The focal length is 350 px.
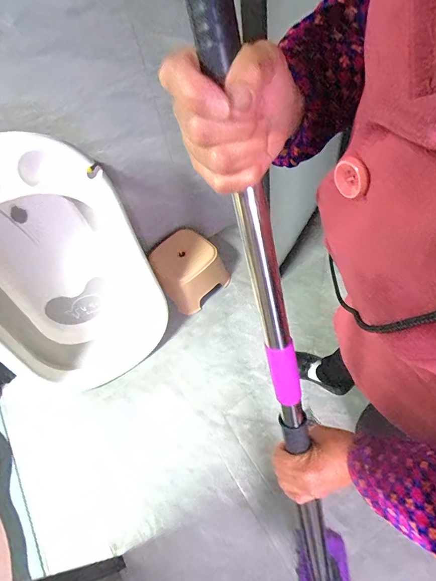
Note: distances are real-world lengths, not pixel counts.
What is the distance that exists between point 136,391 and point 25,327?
43.2 cm

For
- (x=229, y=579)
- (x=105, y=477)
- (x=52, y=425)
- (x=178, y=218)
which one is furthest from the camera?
(x=178, y=218)

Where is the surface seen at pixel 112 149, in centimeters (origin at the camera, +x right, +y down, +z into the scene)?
(-33.4, -44.8, 109.7)

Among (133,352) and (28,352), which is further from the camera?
(133,352)

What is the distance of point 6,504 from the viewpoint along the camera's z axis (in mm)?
1180

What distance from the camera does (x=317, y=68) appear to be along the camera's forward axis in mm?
256

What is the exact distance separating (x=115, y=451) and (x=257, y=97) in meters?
1.177

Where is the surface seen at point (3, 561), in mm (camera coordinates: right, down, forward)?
(-681, 861, 1098)

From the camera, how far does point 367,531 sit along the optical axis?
0.949 m

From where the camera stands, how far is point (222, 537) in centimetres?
100.2

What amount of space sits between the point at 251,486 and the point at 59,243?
967mm

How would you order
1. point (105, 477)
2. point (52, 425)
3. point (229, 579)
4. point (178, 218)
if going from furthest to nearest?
1. point (178, 218)
2. point (52, 425)
3. point (105, 477)
4. point (229, 579)

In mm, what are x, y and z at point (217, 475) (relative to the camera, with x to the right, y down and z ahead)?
(-1, 576, 1077)

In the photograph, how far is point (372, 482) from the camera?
355 mm

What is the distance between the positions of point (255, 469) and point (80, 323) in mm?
809

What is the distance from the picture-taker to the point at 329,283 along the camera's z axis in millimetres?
1396

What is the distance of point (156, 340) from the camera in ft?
4.555

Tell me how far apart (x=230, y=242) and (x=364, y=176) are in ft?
4.289

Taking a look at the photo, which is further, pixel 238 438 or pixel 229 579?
pixel 238 438

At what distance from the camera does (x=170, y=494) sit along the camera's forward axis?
41.36 inches

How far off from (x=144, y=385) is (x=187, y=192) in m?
0.772

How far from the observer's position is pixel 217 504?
1.039m

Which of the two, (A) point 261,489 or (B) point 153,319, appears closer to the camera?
(A) point 261,489
